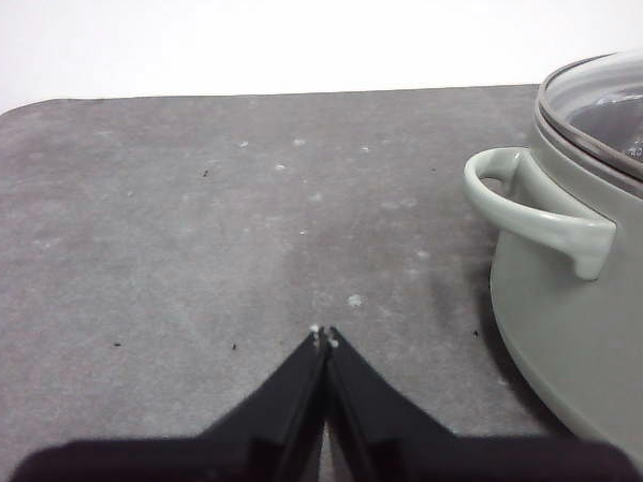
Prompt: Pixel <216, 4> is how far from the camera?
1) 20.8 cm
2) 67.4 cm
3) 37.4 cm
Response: 2

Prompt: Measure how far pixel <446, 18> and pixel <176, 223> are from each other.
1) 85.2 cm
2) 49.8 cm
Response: 2

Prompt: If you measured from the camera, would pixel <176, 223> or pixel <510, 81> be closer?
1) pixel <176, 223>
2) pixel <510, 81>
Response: 1

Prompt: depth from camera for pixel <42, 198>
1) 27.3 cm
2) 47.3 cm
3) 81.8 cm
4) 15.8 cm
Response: 2

